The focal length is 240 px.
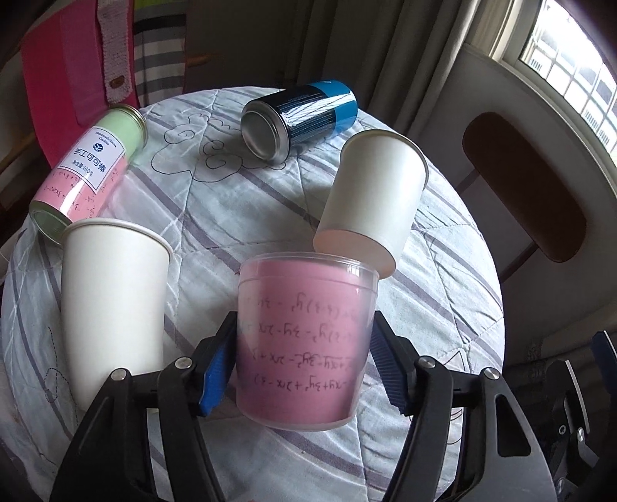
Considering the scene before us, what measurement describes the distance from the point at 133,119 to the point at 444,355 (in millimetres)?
326

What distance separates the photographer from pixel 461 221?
21.3 centimetres

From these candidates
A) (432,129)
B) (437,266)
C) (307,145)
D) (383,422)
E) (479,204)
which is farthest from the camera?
(432,129)

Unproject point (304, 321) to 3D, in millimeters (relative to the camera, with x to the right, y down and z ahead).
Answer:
(1, 24, 82)

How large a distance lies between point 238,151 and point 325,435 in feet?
0.770

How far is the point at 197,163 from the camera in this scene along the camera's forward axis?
19.1 cm

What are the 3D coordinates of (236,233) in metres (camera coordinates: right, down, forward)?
(-0.046, -0.014, 0.161)

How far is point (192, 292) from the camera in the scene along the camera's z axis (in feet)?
0.442

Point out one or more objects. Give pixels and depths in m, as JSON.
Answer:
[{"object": "white paper cup", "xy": [112, 305], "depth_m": 0.074}, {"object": "striped quilted cloth", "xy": [239, 209], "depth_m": 0.172}]

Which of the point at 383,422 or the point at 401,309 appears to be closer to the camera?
the point at 383,422

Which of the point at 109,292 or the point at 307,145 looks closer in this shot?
the point at 109,292

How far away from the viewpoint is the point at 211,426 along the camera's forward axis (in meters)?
0.097

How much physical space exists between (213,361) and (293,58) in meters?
1.181

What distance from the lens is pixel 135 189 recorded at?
6.58 inches

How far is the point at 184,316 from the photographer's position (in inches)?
4.99

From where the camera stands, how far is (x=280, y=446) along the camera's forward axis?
9.6cm

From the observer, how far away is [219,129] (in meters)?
0.224

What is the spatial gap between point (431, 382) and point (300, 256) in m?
0.065
